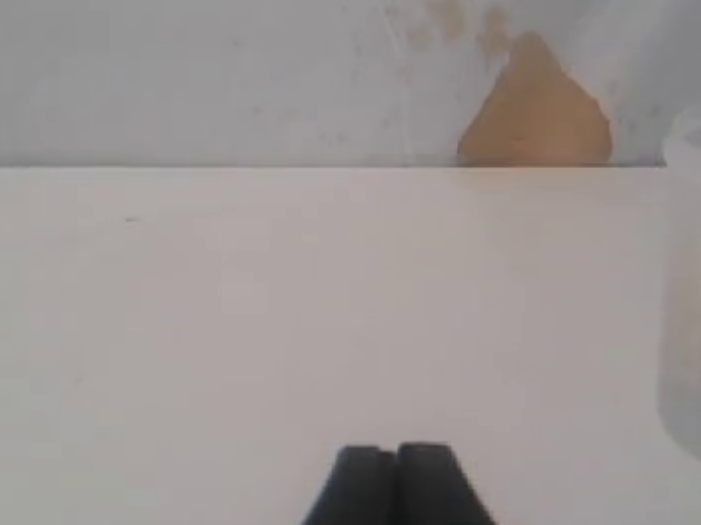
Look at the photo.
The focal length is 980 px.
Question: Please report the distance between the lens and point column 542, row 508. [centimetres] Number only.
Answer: 39.5

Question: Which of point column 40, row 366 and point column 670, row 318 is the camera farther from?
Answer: point column 40, row 366

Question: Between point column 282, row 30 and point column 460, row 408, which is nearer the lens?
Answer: point column 460, row 408

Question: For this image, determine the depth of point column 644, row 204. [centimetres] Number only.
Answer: 65.2

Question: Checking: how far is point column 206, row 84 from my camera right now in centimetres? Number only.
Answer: 70.1

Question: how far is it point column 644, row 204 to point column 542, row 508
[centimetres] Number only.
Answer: 31.4

